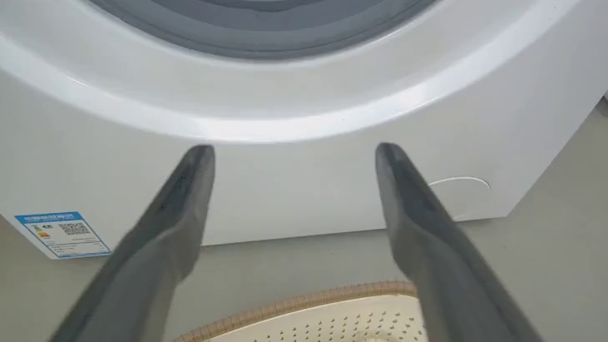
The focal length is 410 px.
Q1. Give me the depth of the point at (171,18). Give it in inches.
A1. 11.3

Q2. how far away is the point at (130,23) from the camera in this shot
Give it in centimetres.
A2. 28.6

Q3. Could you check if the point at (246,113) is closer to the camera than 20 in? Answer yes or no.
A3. Yes

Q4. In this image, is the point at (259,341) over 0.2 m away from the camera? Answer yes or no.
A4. Yes

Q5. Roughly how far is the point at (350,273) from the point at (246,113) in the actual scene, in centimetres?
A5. 28.0

